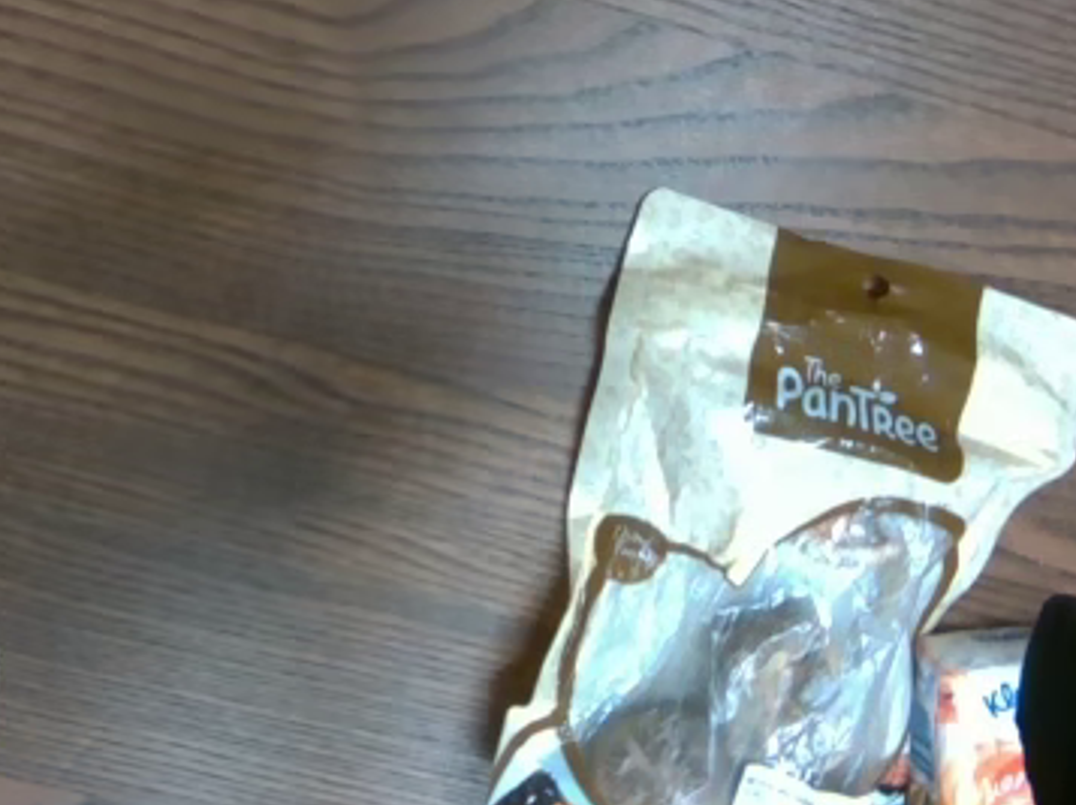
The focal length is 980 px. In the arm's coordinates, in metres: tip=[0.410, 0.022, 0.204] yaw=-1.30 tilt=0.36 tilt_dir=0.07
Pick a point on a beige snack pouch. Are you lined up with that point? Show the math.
Beige snack pouch: at (839, 402)
Going straight down, the gripper lands at: (441, 345)
Error right in the image ≈ 0.117 m
Error up in the image ≈ -0.014 m
Image right, in the arm's axes = (cos(yaw), sin(yaw)) = (cos(-1.30), sin(-1.30)) = (0.267, -0.964)
Image up, in the arm's axes = (-sin(yaw), cos(yaw)) = (0.964, 0.267)
Move = error right × image right + error up × image up = 0.117 × (0.267, -0.964) + (-0.014) × (0.964, 0.267) = (0.018, -0.117) m
Target = tip + move = (0.410, 0.022) + (0.018, -0.117) = (0.428, -0.095) m
Length of the move = √(0.018² + (-0.117)²) = 0.118 m
Lined up (within 0.02 m)? 0.118 ≥ 0.02, so no
